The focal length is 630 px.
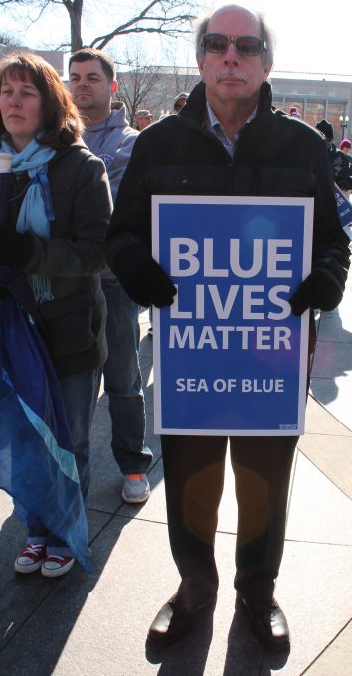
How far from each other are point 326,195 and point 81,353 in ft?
3.35

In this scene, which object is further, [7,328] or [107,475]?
[107,475]

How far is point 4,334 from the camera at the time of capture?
2.15 m

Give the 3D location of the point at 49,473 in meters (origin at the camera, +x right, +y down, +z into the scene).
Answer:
(-0.43, 0.46, 2.14)

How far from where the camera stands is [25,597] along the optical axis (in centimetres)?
241

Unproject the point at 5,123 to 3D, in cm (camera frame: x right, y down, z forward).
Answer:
(-60, -75, 223)

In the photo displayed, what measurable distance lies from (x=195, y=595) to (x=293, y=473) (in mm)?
1215

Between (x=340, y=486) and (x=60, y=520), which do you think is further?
(x=340, y=486)

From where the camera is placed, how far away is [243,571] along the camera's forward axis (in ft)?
7.54

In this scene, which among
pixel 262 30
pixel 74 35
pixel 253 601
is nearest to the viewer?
pixel 262 30

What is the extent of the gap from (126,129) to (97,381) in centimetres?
127

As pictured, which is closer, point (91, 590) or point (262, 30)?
point (262, 30)

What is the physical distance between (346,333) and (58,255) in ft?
15.4

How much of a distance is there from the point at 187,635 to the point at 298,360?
106 cm

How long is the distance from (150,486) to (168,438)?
3.77 feet

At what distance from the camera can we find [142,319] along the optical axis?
21.6 feet

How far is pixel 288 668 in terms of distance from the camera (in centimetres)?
208

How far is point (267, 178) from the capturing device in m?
1.91

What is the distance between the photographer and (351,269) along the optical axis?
10.8 meters

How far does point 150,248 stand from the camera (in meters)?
2.08

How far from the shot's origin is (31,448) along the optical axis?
2127mm

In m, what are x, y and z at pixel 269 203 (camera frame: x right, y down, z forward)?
(0.28, -0.40, 1.87)

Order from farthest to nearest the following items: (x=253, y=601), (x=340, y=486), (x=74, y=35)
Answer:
(x=74, y=35), (x=340, y=486), (x=253, y=601)
